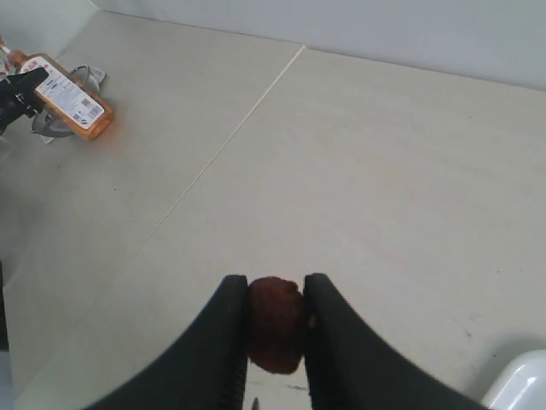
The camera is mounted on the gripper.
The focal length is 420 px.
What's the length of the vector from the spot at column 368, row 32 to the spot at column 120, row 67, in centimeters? 84.3 centimeters
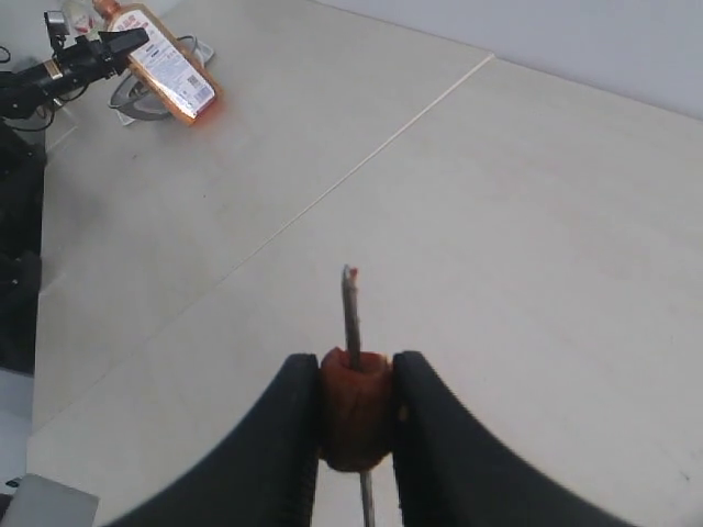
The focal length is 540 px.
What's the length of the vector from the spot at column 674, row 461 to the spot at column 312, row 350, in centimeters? 28.8 centimeters
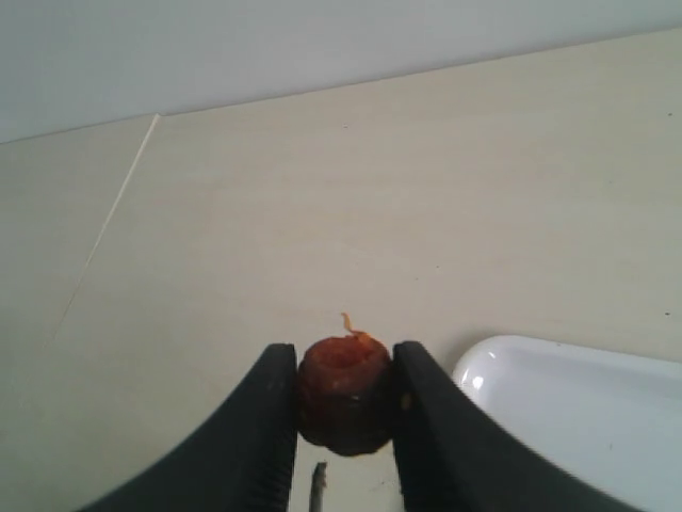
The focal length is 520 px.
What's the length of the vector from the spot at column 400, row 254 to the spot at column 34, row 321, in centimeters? 49.1 centimeters
